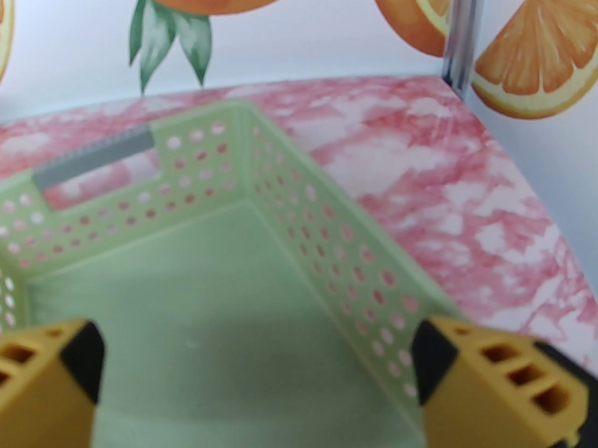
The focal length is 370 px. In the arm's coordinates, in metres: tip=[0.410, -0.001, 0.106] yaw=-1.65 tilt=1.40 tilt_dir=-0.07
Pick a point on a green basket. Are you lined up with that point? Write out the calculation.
Green basket: pixel (193, 290)
Going straight down, the gripper lands at: (275, 423)
Gap right in the picture ≈ -0.049 m
Gap up in the picture ≈ 0.085 m
Picture right, in the arm's axes = (cos(yaw), sin(yaw)) = (cos(-1.65), sin(-1.65)) = (-0.079, -0.997)
Picture up, in the arm's axes = (-sin(yaw), cos(yaw)) = (0.997, -0.079)
Move = gap right × picture right + gap up × picture up = -0.049 × (-0.079, -0.997) + 0.085 × (0.997, -0.079) = (0.089, 0.042) m
Target = tip + move = (0.410, -0.001) + (0.089, 0.042) = (0.499, 0.041) m
Distance to move = √(0.089² + 0.042²) = 0.098 m
Lined up (within 0.02 m)? 0.098 ≥ 0.02, so no
